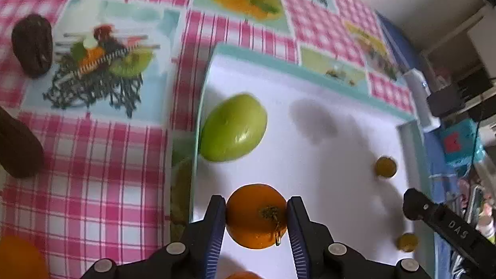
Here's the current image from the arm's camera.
How long is the green fruit seen at (233, 127)? (in m) Around 0.051 metres long.
What does the green fruit seen at (233, 127) measure across? (in m) Roughly 0.036 metres.
When you look at this photo, can you tell me which of the two, the white tray seen at (329, 104) or the green fruit seen at (233, 127), is positioned farther away from the camera that took it? Looks like the white tray.
Taking depth into account, what's the distance between the orange seen at (255, 215) and the white tray seen at (329, 104)? (in m) Roughly 0.173 metres in a straight line.
